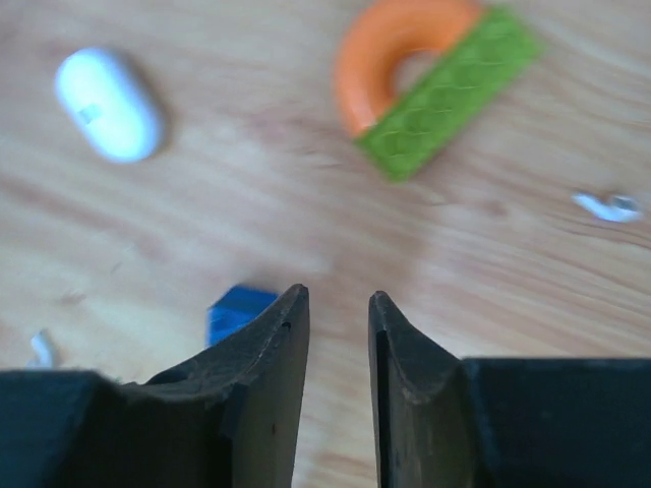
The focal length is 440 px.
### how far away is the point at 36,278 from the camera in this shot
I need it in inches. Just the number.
12.5

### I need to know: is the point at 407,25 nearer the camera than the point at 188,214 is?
yes

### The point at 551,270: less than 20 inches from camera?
yes

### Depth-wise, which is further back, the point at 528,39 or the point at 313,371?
point at 313,371

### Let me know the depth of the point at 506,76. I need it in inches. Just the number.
8.0

